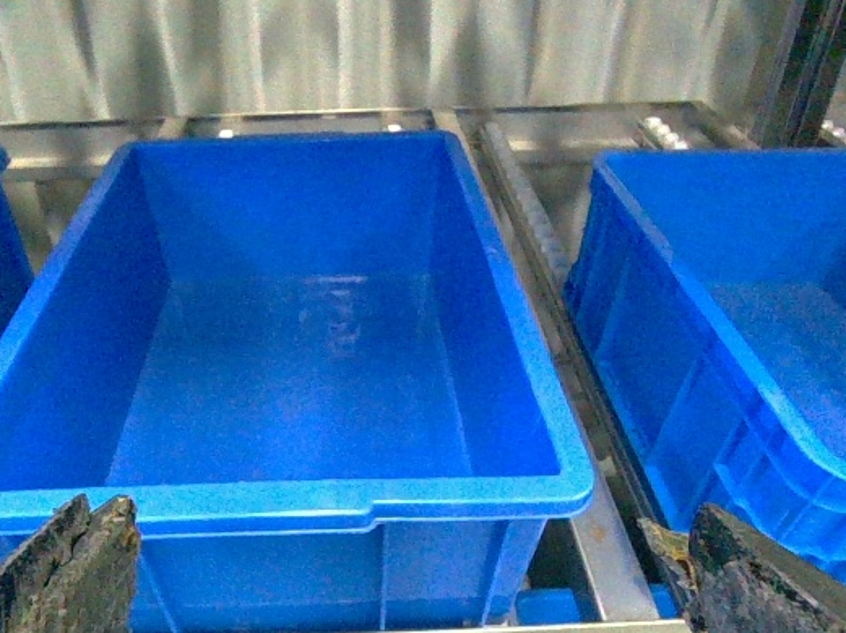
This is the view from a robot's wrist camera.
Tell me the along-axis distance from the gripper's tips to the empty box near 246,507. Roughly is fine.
16 centimeters
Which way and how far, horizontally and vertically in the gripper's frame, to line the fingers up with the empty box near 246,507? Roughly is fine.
left by 6 centimeters, down by 14 centimeters
